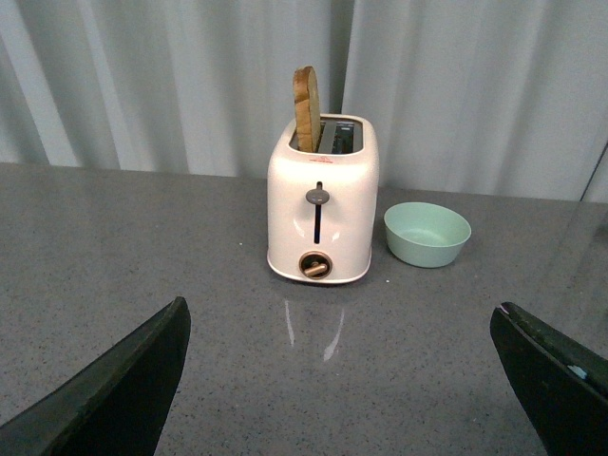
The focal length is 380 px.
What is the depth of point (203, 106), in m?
0.68
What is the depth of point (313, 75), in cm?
46.7
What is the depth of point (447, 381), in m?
0.36
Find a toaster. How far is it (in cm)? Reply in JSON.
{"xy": [321, 192], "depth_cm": 38.4}
